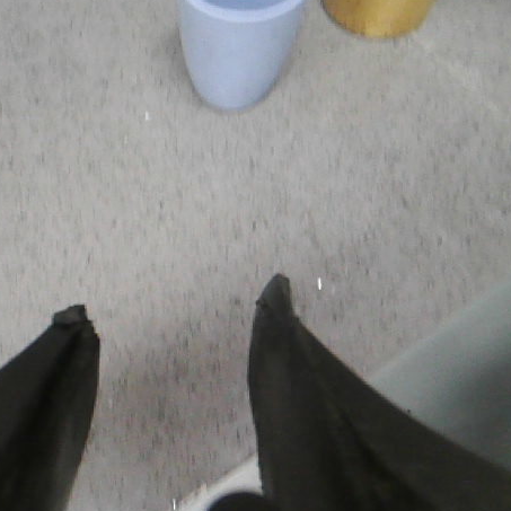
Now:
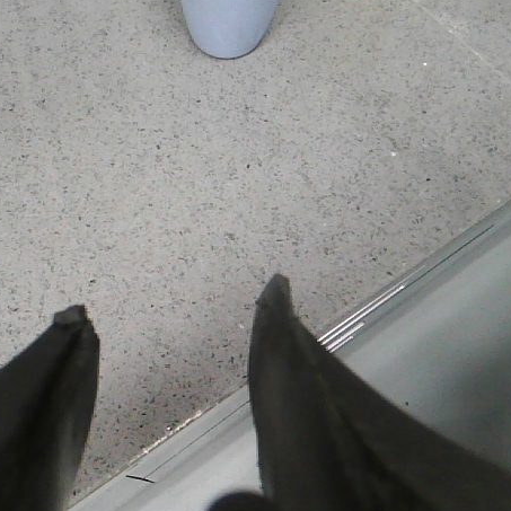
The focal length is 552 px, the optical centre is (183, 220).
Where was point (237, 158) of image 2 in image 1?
[242, 219]
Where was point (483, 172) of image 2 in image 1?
[498, 235]
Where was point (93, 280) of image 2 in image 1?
hidden
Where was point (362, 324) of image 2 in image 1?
hidden
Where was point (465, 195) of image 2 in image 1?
[479, 261]
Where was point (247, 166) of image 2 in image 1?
[253, 227]
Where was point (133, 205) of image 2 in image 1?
[135, 270]
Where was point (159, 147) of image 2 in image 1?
[162, 206]
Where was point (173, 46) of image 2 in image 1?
[176, 97]
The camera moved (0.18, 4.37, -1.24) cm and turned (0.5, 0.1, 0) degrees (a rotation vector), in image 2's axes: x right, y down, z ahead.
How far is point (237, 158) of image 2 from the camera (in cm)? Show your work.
Same point in image 1: (242, 219)
Lens distortion: small
Without the rotation = (242, 219) rotated by (-0.5, -0.1, 0) degrees = (241, 224)
Disparity in y = 224 − 158 = 66 px
Pixels from centre = 224 − 220 = 4 px
Depth = (focal length × move down − pixels from centre × move ahead) / disparity = (552 × 4.37 − 4 × (-1.24)) / 66 = (2412.24 − (-4.96)) / 66 = 2417.2 / 66 = 36.6 cm
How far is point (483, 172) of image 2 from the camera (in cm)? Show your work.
Same point in image 1: (498, 235)
Lens distortion: small
Without the rotation = (498, 235) rotated by (-0.5, -0.1, 0) degrees = (497, 240)
Disparity in y = 240 − 172 = 68 px
Pixels from centre = 240 − 220 = 20 px
Depth = (focal length × move down − pixels from centre × move ahead) / disparity = (552 × 4.37 − 20 × (-1.24)) / 68 = (2412.24 − (-24.8)) / 68 = 2437.04 / 68 = 35.8 cm
